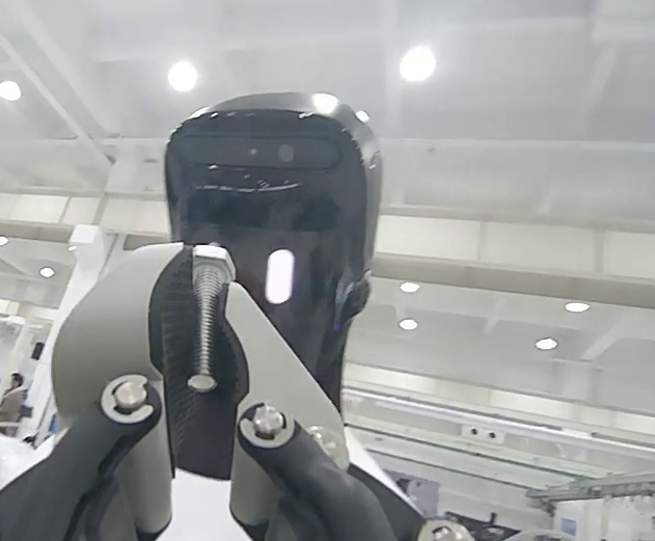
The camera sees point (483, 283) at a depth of 631 cm.
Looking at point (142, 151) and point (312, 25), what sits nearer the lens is point (312, 25).
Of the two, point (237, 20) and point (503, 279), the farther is point (503, 279).
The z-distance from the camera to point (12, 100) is 498 cm.
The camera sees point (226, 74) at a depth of 466 cm.
